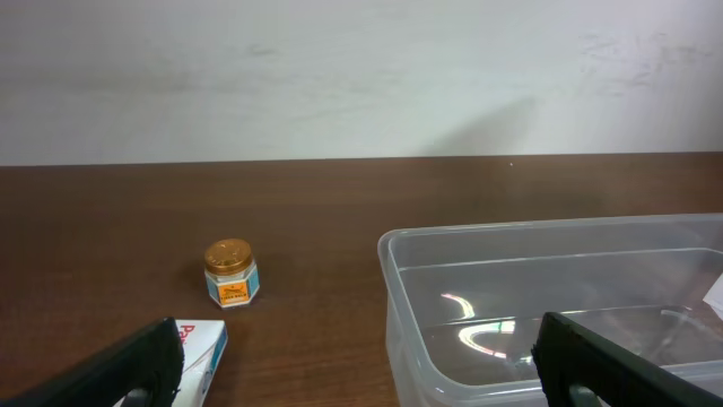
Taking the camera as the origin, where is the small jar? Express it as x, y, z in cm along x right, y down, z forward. [-10.9, 5.7, 30.5]
